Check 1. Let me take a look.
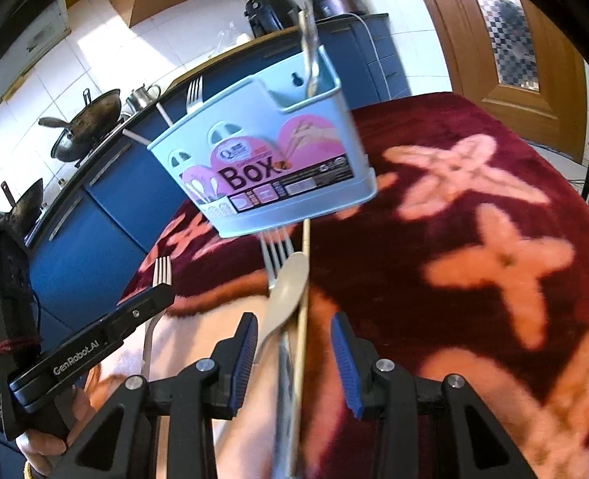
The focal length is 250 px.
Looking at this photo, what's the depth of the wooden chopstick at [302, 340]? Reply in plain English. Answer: Approximately 139 mm.
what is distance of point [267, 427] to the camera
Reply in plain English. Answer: Point [267, 427] sits about 108 mm away.
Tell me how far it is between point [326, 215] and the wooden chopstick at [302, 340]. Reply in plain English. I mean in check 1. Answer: Just about 124 mm.
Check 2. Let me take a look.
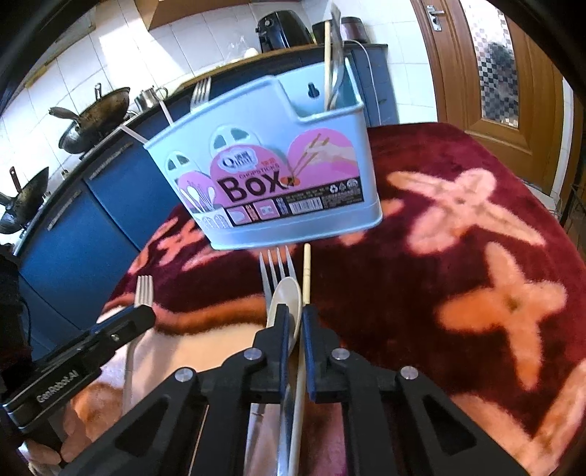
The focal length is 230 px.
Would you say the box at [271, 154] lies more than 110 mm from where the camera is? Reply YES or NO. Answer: YES
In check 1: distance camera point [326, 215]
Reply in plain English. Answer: I'd say 228 mm.
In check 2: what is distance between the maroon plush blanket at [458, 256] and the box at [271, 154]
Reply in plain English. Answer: Straight line: 155 mm.
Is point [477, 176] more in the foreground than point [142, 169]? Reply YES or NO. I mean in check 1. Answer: YES
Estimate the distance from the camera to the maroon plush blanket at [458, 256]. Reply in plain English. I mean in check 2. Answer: The depth is 130 mm.
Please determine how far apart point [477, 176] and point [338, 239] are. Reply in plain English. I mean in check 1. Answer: I'd say 143 mm.
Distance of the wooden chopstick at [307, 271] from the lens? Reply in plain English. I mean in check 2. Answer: Roughly 157 mm from the viewpoint.
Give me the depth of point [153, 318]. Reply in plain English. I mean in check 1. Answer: The depth is 162 mm.
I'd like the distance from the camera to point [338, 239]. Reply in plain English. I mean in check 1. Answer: Estimated at 192 mm.
